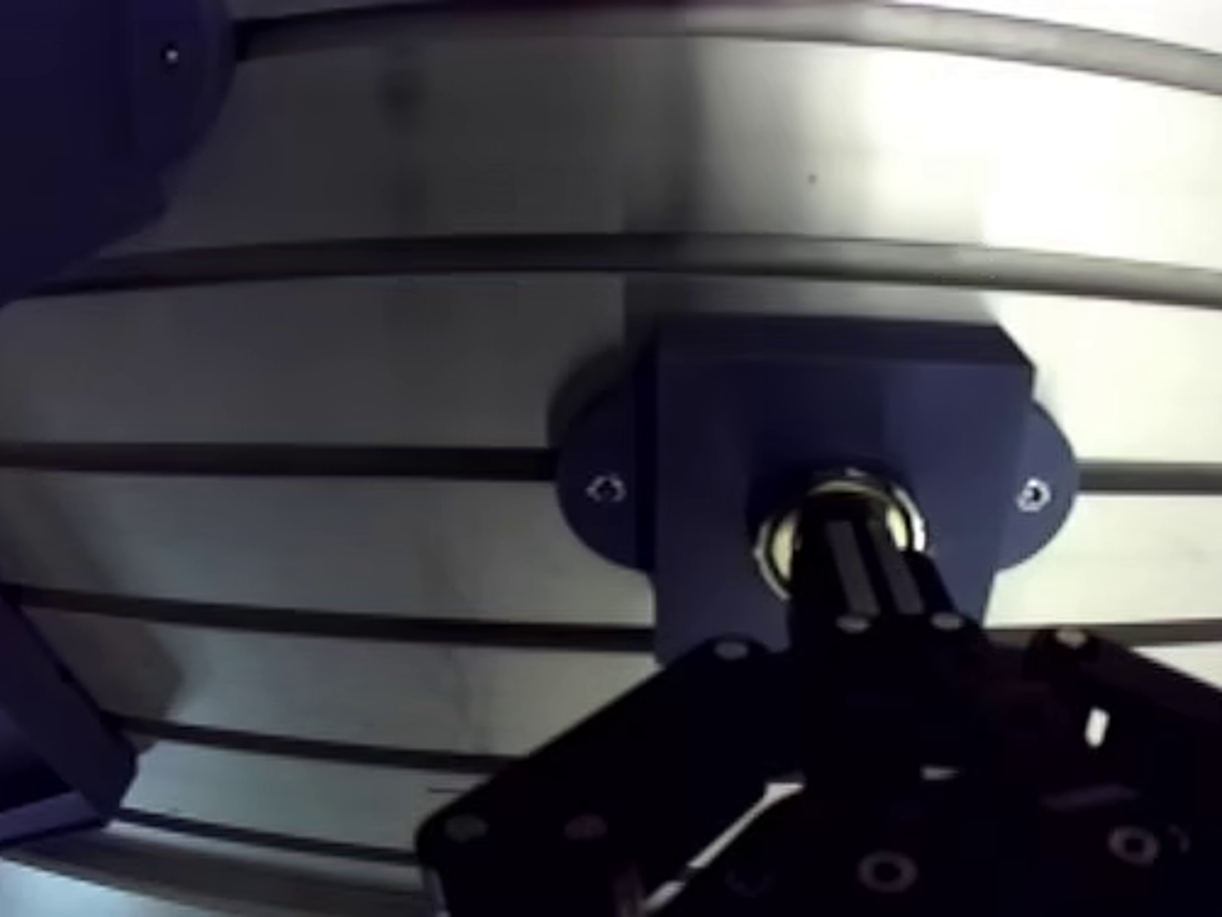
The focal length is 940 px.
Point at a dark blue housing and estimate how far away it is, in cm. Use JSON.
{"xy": [711, 415], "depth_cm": 17.9}
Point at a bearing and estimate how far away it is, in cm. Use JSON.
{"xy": [903, 508], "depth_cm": 18.1}
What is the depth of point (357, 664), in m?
0.243
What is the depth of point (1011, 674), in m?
0.120
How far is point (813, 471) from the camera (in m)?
0.185
